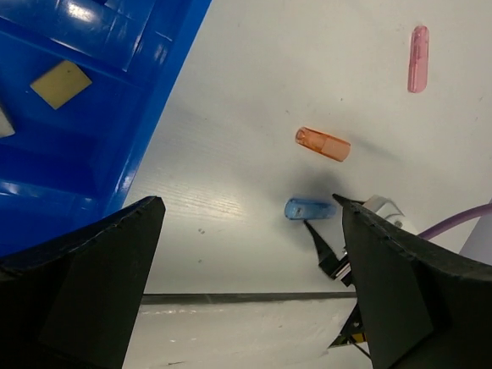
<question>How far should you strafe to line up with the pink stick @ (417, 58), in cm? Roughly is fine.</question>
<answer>Roughly 20 centimetres to the right.</answer>
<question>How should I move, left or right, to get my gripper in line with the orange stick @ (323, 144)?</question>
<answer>Right, as far as I can tell.</answer>
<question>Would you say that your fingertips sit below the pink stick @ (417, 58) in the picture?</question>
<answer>Yes.</answer>
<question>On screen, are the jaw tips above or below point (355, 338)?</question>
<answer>In the photo, the jaw tips are above point (355, 338).</answer>
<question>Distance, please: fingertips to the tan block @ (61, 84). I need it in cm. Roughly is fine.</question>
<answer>That's about 17 centimetres.</answer>
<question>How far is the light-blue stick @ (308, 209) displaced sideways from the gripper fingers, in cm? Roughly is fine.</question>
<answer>That's 6 centimetres to the right.</answer>
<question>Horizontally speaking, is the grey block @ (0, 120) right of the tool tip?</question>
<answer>no</answer>
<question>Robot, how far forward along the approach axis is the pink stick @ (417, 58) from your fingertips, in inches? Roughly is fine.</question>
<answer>12 inches or so.</answer>
